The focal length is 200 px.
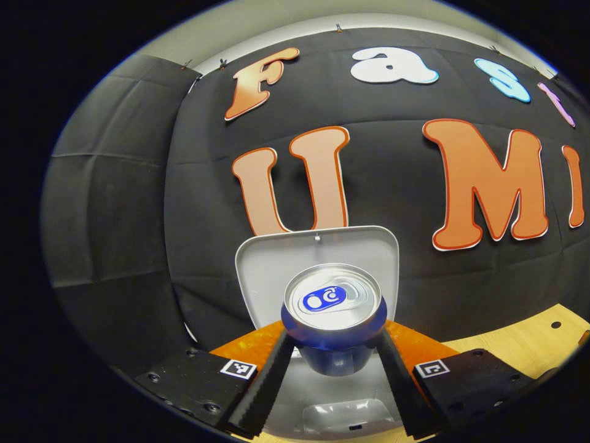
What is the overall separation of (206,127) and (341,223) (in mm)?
614

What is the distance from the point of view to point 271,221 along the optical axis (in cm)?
49.1

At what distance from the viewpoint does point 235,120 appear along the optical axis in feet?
1.797

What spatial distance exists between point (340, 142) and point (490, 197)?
14.57 inches

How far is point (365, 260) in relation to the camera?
23.6 centimetres

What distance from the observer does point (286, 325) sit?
0.108 m

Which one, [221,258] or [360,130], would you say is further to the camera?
[221,258]

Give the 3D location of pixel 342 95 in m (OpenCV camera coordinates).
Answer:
(0.102, -0.365, 0.394)

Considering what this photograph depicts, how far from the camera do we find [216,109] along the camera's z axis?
0.594m

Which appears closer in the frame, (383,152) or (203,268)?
(383,152)

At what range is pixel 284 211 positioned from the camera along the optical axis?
0.477 metres

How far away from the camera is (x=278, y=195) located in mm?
481

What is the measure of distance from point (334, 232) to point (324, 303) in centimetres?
14.5

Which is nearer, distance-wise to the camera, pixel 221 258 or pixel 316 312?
pixel 316 312

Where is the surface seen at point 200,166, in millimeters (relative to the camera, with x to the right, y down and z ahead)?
(-322, -203, 582)

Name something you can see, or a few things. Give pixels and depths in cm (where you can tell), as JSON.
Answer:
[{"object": "can", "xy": [333, 313], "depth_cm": 9.5}, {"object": "bin", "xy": [333, 413]}]

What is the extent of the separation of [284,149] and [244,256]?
33.6cm

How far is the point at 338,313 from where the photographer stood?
0.310 ft
